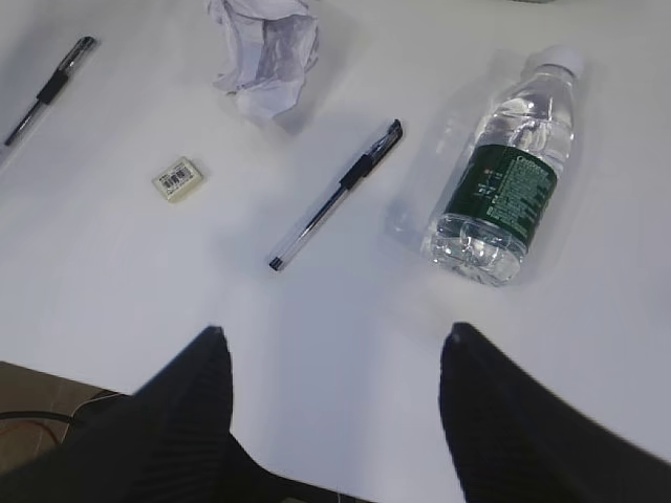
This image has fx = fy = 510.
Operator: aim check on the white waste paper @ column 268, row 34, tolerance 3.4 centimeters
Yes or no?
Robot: No
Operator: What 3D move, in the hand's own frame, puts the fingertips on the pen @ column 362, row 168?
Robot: 2.8 centimeters to the right / 4.5 centimeters down / 27.7 centimeters forward
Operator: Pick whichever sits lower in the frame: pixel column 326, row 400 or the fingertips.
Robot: Pixel column 326, row 400
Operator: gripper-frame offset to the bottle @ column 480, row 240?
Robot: 9.8 centimeters to the right / 6.8 centimeters down / 19.4 centimeters forward
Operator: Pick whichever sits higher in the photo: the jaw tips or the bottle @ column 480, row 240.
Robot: The bottle @ column 480, row 240
